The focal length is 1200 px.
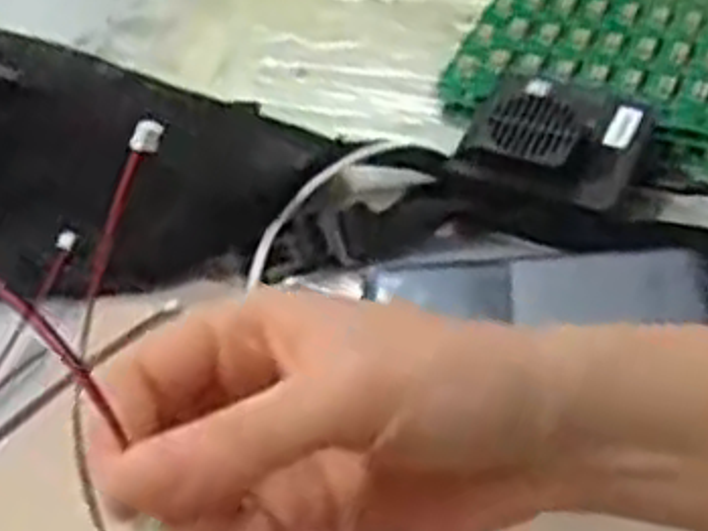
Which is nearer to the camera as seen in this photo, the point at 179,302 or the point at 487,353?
the point at 487,353

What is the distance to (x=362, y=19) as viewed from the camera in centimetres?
68.2

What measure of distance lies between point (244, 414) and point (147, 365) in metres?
0.035

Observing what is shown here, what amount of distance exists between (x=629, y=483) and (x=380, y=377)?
0.303 feet

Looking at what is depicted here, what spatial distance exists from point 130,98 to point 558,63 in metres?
0.208

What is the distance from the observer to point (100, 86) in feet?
1.880

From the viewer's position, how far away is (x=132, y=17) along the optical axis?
28.05 inches

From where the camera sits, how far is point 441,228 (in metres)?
0.539

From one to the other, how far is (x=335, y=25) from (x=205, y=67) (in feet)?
0.253

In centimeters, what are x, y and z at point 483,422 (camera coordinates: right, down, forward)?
(3.3, 4.0, 30.4)

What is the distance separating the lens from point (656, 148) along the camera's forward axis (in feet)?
1.809

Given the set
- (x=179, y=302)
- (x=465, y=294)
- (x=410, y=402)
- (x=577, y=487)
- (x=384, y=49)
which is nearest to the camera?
(x=410, y=402)

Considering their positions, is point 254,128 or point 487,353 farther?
point 254,128

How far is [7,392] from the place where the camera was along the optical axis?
0.484 meters

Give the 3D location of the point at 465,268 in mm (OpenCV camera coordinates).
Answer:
(43, 1, 463)

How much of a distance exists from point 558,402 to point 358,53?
0.383 meters

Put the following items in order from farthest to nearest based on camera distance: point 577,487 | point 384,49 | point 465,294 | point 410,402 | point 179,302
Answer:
1. point 384,49
2. point 179,302
3. point 465,294
4. point 577,487
5. point 410,402

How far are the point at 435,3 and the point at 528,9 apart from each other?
0.069 m

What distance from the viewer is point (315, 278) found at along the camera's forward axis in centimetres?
53.1

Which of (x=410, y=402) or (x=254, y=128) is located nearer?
(x=410, y=402)

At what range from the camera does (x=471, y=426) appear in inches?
11.94

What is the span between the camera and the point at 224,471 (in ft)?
0.917

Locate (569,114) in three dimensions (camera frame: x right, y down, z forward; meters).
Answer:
(0.095, -0.067, 0.527)
